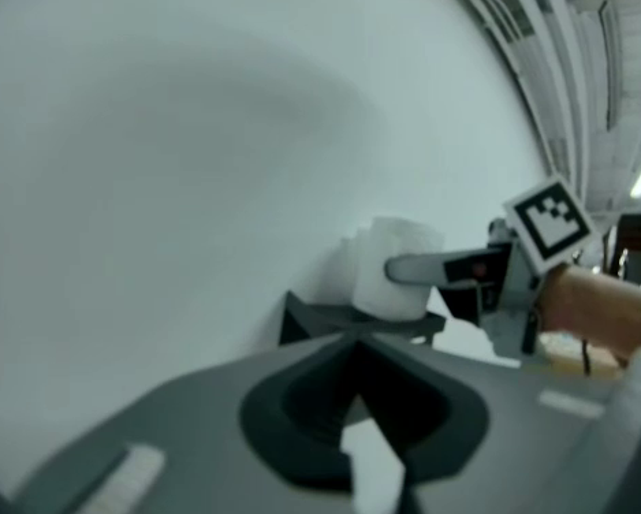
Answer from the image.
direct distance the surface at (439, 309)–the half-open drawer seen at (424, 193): no half-open drawer in this image
